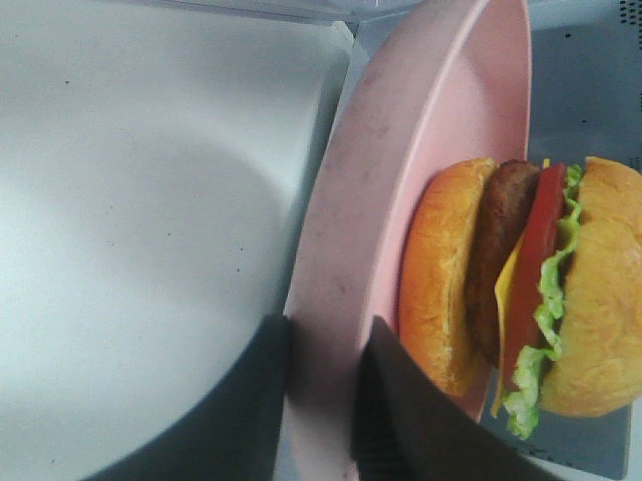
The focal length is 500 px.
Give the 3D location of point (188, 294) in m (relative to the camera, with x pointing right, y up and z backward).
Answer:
(-0.078, -0.042, -0.295)

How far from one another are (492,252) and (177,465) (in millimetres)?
120

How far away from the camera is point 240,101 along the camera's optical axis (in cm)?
32.9

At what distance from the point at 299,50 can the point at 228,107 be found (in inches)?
3.74

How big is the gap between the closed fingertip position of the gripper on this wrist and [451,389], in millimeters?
65

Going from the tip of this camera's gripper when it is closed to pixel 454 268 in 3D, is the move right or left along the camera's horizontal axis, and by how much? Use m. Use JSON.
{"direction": "right", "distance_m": 0.041}

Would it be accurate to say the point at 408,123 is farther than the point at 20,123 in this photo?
No

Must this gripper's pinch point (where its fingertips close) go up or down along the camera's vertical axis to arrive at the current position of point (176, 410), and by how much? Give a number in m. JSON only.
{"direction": "down", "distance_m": 0.077}

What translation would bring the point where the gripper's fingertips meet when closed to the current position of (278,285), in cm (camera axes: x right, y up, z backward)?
(-3.1, -1.4, -24.0)

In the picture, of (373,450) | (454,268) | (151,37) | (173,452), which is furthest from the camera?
(151,37)

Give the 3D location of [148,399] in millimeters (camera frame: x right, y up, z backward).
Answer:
(-94, -96, -274)

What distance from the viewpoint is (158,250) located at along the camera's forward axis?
0.28m

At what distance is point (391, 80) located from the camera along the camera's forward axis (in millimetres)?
104

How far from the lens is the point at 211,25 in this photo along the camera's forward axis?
0.31 metres

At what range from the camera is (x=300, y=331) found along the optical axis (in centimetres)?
10.2

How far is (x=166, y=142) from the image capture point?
28.0 cm

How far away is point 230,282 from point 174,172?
0.265ft

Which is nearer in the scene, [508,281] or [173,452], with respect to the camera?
[173,452]

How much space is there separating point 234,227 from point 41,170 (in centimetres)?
12.4

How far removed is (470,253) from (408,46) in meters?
0.08

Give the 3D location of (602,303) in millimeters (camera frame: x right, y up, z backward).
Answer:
(72, -21, -130)

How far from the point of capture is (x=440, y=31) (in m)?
0.10

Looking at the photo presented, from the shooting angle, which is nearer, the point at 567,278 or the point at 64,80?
the point at 567,278

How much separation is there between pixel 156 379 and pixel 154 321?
0.03 meters

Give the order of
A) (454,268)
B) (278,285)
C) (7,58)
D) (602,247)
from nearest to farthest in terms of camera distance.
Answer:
1. (602,247)
2. (454,268)
3. (7,58)
4. (278,285)

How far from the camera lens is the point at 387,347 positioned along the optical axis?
0.332ft

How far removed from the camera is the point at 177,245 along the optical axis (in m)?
0.29
